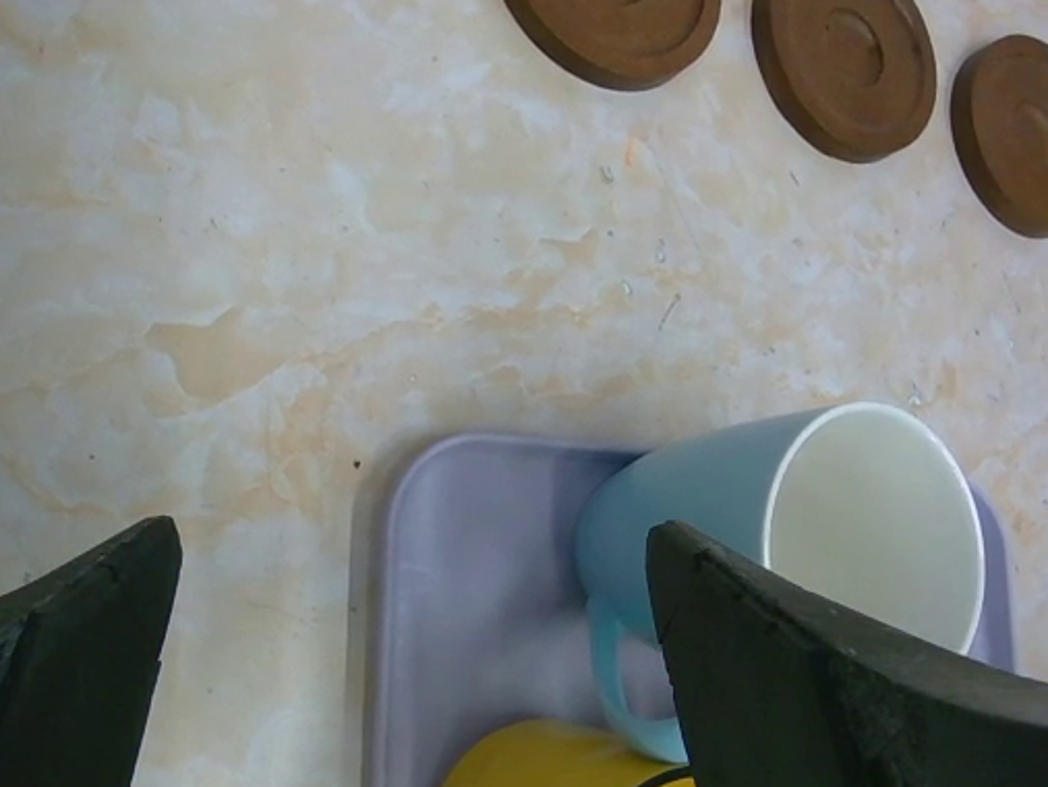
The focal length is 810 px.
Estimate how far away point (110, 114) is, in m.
0.26
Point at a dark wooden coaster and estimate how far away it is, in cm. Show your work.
Location: (1007, 85)
Opposite edges: (1005, 38), (1005, 224)
Apparent size = 224 - 38 = 186 px
Real size ≈ 10.1 cm
Distance = focal length * real size / apparent size = 810 * 10.1 / 186 = 44.0 cm
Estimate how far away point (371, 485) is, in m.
0.27
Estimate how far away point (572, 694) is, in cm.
28.6
